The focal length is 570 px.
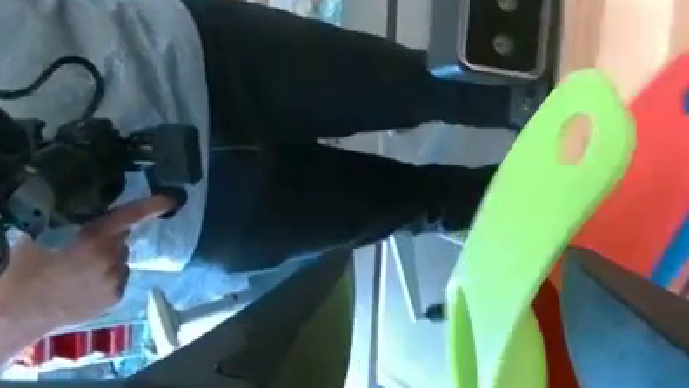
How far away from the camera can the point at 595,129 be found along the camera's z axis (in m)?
0.096

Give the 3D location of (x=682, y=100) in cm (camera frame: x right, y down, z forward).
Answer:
(8.2, -2.3, 12.7)

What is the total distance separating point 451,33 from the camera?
221 mm

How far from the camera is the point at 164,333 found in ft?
4.540

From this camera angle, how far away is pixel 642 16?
201 mm

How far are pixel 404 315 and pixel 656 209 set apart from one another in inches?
58.22

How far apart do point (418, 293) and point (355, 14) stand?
122.2 centimetres

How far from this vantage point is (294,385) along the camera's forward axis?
69 millimetres

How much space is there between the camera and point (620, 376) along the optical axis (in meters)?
0.077

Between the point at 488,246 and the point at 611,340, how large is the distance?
0.163ft

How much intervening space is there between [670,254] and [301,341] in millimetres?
97

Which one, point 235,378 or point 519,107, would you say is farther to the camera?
point 519,107

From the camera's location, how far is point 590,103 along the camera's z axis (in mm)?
99

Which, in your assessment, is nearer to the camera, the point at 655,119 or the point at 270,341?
the point at 270,341

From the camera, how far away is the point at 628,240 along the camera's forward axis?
129 mm

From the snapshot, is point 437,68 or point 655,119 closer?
point 655,119

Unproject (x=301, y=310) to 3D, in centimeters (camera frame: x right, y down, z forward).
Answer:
(-0.5, 1.6, 7.8)
